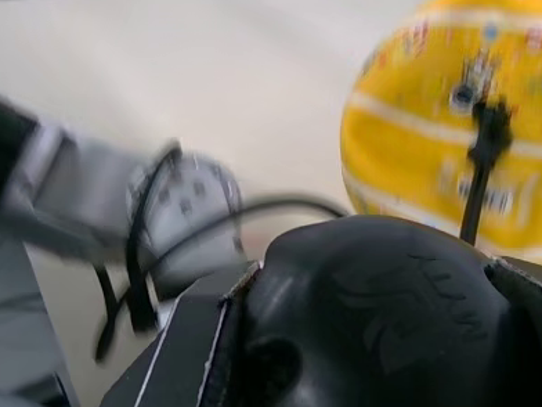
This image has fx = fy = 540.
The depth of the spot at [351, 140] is 29.3 centimetres.
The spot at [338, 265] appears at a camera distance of 7.7 centimetres.
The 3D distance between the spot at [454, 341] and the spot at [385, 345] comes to 0.9 centimetres.
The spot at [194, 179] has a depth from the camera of 26.8 centimetres.
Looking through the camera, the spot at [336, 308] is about 7.4 centimetres away.
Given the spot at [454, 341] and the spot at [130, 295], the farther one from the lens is the spot at [130, 295].
